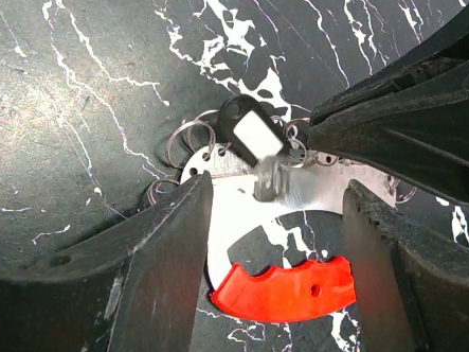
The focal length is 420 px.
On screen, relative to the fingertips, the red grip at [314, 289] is lower.
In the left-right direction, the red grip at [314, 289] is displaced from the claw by 0.8 in right.
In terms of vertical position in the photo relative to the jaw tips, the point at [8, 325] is further down.
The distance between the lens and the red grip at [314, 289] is 8.7 in.
